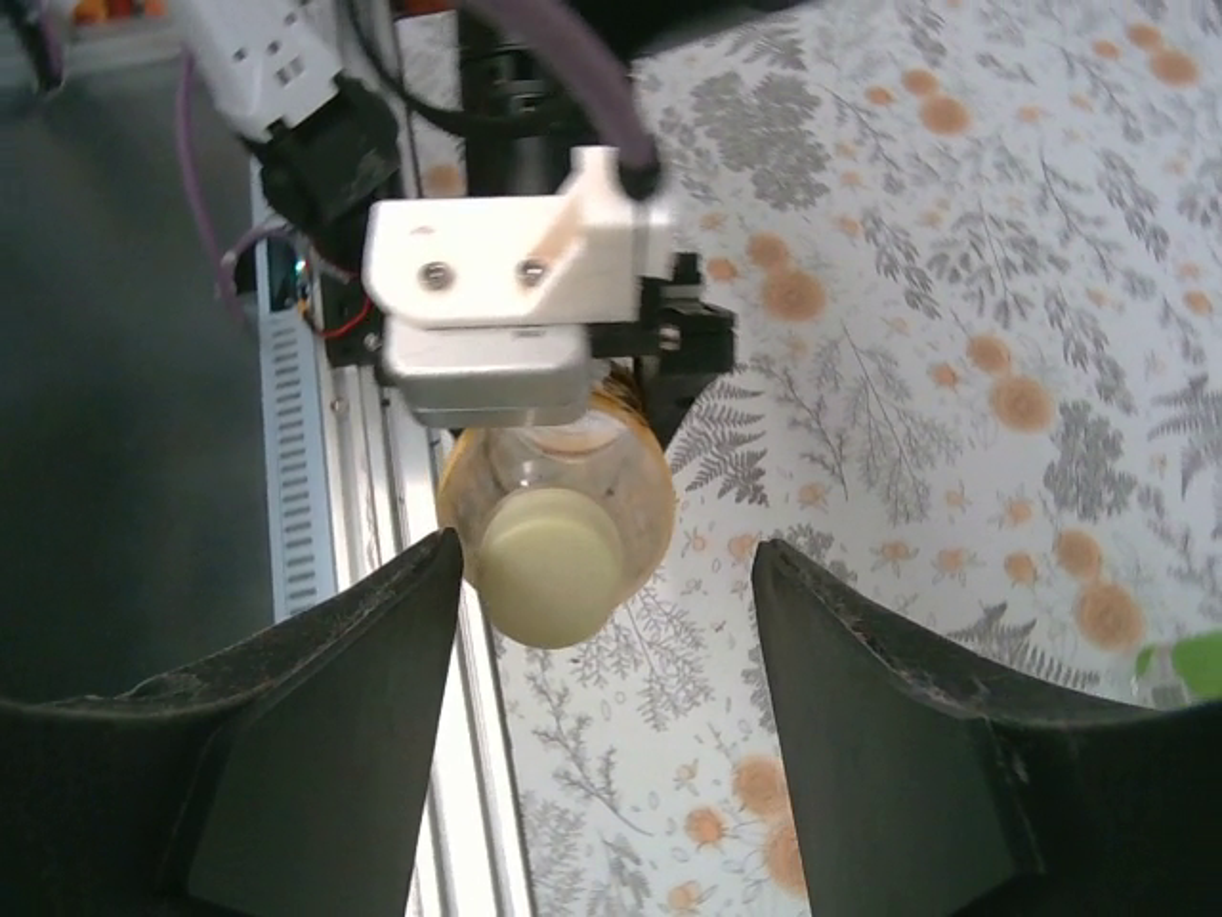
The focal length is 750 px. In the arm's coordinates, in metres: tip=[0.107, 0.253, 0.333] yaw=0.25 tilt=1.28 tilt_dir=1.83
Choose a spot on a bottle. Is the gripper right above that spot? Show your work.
Bottle: at (566, 512)
Spot straight below the gripper: (606, 554)
Offset right in the picture ≈ -0.007 m
Offset up in the picture ≈ 0.007 m
Picture right, in the arm's axes = (cos(yaw), sin(yaw)) = (cos(0.25), sin(0.25)) = (0.969, 0.247)
Picture up, in the arm's axes = (-sin(yaw), cos(yaw)) = (-0.247, 0.969)
Move = offset right × picture right + offset up × picture up = -0.007 × (0.969, 0.247) + 0.007 × (-0.247, 0.969) = (-0.009, 0.005) m
Goal = tip + move = (0.107, 0.253) + (-0.009, 0.005) = (0.098, 0.258) m
Length of the move = √((-0.009)² + 0.005²) = 0.010 m
Lined up (within 0.02 m)? 0.010 < 0.02, so yes
